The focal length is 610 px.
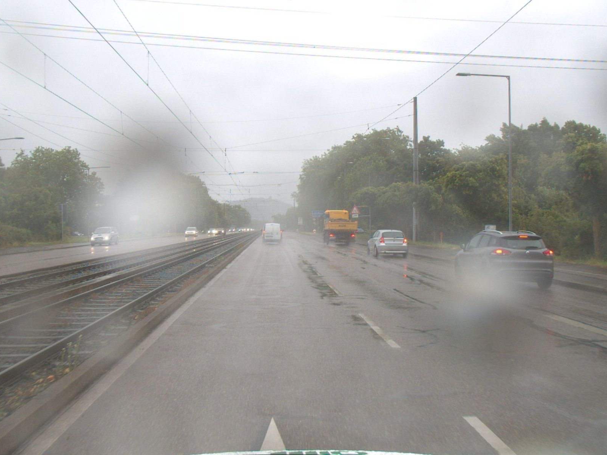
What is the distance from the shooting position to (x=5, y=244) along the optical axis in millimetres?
47507

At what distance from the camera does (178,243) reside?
54.6 meters

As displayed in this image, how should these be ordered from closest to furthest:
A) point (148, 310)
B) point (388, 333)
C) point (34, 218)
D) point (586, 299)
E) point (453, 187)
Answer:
1. point (388, 333)
2. point (148, 310)
3. point (586, 299)
4. point (453, 187)
5. point (34, 218)

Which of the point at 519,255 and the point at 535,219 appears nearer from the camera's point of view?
the point at 519,255

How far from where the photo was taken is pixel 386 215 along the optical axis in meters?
62.7

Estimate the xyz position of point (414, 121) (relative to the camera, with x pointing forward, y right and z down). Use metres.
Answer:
(50.54, 9.10, -8.27)

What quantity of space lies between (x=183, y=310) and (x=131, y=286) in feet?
23.0

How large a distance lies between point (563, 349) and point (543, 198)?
104ft

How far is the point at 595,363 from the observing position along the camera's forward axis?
713 cm

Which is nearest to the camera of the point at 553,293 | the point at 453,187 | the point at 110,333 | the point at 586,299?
the point at 110,333

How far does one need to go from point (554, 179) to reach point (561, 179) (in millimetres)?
2141

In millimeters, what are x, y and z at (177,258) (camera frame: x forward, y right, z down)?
(31274, -6482, 1538)

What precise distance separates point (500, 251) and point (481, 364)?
29.5ft

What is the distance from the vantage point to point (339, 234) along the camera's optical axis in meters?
52.9

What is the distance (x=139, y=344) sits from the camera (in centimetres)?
787

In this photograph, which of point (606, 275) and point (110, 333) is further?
point (606, 275)

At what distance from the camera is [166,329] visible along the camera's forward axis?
358 inches

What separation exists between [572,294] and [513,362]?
28.4 feet

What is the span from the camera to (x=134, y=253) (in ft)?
120

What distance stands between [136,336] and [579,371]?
17.5 feet

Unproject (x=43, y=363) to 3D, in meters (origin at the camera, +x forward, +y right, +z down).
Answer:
(7.47, -3.20, 1.59)

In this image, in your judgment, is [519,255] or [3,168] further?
[3,168]

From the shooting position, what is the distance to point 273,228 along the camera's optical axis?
52.5 m
